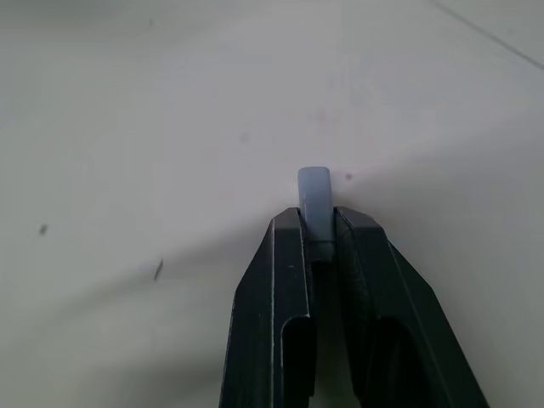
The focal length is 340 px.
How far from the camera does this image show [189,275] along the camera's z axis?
94 mm

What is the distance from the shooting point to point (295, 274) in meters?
0.066

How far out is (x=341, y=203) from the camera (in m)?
0.109

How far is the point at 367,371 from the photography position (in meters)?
0.065

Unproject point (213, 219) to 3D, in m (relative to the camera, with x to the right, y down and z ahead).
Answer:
(-0.017, 0.005, 0.105)

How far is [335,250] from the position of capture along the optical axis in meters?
0.091

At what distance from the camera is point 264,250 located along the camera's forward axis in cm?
7.3

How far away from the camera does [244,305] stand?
0.064 meters

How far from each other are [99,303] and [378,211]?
3.43 inches

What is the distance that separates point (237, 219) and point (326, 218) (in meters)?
0.028

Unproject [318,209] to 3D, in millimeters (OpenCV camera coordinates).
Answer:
(14, 2, 94)

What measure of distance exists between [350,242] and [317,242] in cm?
1.7

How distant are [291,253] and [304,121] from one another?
0.066 metres

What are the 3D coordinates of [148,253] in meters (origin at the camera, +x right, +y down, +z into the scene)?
(-0.035, 0.015, 0.098)

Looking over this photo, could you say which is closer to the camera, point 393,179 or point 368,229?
point 368,229

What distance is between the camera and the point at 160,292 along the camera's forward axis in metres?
0.093

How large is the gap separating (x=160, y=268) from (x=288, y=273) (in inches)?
1.80

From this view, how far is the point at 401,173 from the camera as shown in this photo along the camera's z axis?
0.112 m

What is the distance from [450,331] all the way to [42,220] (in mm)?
117

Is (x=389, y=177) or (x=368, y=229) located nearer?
(x=368, y=229)
